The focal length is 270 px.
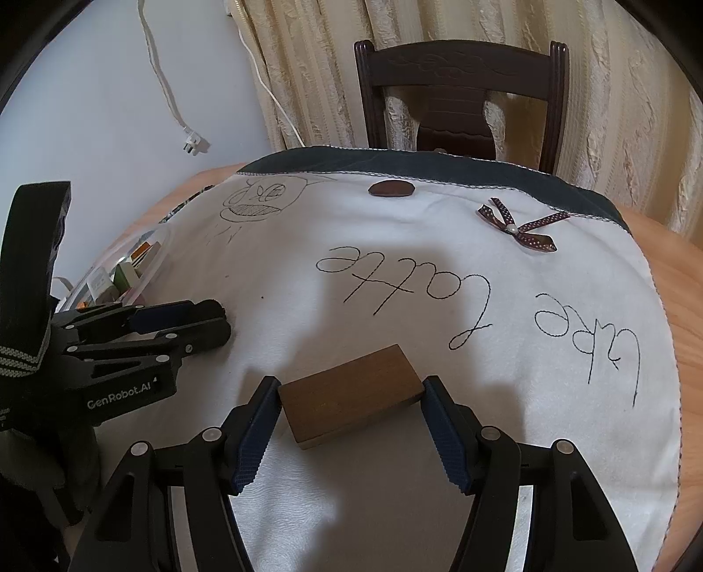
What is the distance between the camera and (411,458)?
4.17 inches

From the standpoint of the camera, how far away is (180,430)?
12.8cm

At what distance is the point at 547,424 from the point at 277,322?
16.9cm

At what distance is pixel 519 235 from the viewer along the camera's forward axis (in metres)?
0.187

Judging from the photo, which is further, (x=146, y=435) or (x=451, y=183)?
(x=451, y=183)

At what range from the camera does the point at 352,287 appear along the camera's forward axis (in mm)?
181

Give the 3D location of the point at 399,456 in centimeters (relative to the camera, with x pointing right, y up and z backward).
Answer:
(2.0, -6.6, -10.7)

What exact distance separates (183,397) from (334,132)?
2.080ft

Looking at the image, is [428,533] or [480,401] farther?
[480,401]

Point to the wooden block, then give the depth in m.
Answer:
(351,392), 0.110 m

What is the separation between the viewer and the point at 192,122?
0.506 meters

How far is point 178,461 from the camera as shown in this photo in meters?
0.062

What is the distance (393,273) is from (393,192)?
4.26 inches

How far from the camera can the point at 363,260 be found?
19.7 cm

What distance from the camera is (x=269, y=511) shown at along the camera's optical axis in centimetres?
9.6

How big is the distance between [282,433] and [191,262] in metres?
0.219

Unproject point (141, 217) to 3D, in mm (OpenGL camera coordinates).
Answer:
(-511, 222, -476)

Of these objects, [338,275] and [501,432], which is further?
[338,275]
